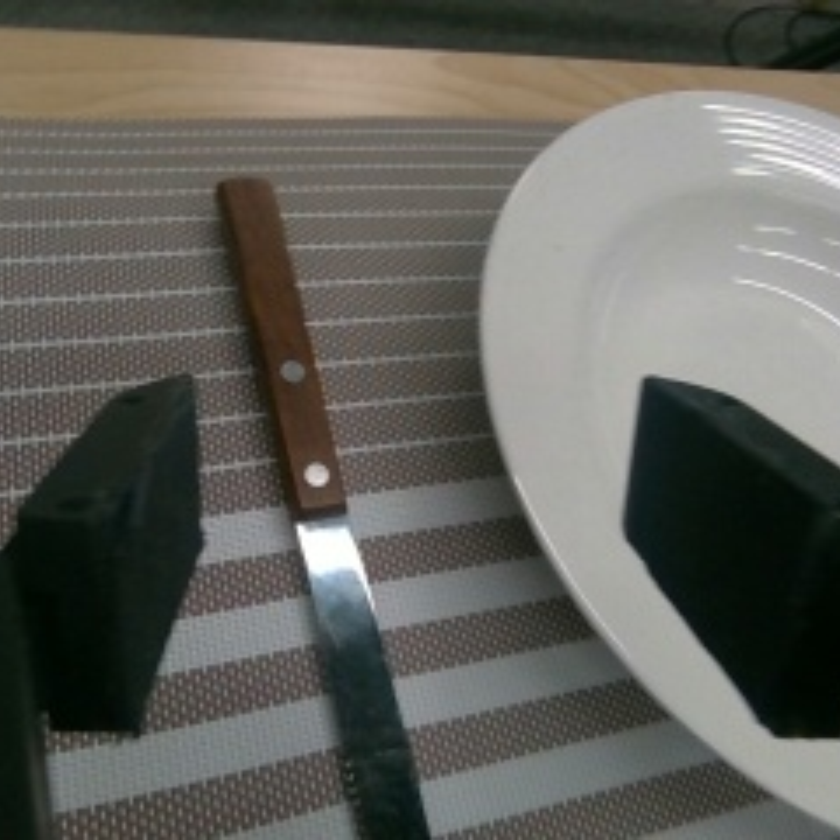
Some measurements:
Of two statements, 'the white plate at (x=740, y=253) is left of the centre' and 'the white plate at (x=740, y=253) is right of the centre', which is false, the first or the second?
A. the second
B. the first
B. the first
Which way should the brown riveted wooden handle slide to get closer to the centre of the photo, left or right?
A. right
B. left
A. right
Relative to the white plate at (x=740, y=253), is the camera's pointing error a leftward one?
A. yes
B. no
A. yes
